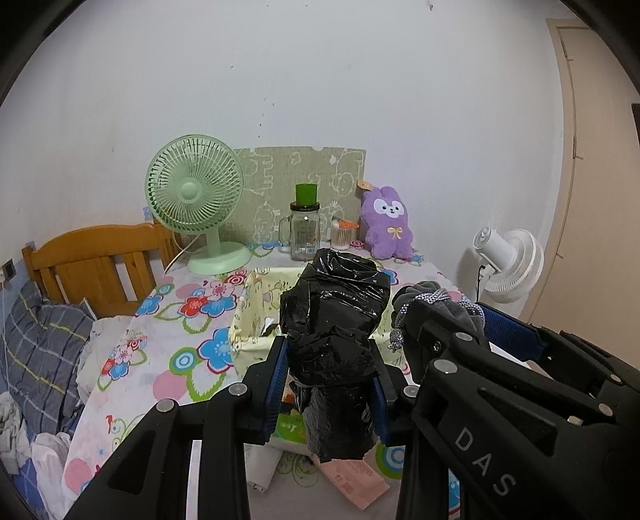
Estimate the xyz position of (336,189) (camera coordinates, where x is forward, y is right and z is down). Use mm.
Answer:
(682, 39, -263)

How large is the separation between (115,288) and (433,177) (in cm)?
118.3

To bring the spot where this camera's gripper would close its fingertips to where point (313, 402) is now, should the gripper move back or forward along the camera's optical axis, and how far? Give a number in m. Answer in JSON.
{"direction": "back", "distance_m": 0.036}

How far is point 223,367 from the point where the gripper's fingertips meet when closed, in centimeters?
24.5

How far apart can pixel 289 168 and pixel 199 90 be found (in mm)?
368

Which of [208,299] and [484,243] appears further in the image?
[484,243]

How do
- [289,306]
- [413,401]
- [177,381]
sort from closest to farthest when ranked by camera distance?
[413,401], [289,306], [177,381]

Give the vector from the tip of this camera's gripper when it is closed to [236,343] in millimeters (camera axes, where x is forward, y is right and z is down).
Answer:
(95, -84, 28)

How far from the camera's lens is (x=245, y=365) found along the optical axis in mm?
243

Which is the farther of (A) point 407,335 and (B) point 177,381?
(B) point 177,381

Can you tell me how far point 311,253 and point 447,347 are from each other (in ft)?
1.770

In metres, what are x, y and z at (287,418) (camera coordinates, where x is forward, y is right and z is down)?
(0.221, -0.036, 0.141)

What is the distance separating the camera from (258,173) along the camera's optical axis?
0.624 meters

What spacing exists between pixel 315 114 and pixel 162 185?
43.7 cm

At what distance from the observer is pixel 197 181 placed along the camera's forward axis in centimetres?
40.1

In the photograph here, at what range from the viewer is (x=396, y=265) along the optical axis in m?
0.609

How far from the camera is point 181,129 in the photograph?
1.673ft

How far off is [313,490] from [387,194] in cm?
69.8

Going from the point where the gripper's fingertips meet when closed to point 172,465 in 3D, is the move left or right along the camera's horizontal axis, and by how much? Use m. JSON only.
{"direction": "left", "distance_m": 0.040}

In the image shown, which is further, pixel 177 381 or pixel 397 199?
pixel 397 199

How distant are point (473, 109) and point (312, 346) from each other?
0.948 m

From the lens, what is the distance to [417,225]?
77.6 centimetres

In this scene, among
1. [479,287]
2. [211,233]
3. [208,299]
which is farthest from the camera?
[479,287]

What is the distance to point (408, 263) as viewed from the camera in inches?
24.70

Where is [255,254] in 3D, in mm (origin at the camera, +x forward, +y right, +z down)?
(649, -182, -69)

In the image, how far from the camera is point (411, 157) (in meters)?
0.660

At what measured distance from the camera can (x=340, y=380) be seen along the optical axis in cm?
8.6
